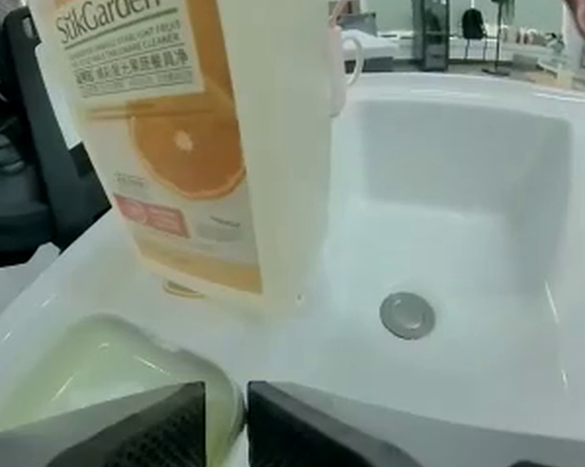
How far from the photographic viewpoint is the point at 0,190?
0.31m

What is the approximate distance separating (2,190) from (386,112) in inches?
21.91

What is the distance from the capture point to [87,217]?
400mm

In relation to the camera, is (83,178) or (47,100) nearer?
(47,100)

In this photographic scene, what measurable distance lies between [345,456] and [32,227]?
493mm

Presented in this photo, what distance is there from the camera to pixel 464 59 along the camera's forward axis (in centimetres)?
370.3

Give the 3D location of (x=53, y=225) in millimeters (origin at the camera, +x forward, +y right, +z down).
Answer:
(364, -366, -15)

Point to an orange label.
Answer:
[173,20]

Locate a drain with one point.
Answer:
[405,315]

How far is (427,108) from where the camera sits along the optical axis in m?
0.34

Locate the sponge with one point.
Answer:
(77, 364)

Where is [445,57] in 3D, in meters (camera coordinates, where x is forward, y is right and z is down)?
(3.676, 2.165, -2.366)

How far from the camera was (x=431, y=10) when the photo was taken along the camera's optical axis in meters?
3.41

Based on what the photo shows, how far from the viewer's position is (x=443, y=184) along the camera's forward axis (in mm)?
377

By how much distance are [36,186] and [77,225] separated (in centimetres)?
9.2

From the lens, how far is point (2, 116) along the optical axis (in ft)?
0.95

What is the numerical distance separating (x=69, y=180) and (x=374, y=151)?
0.44 m

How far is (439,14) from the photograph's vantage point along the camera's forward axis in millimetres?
3408
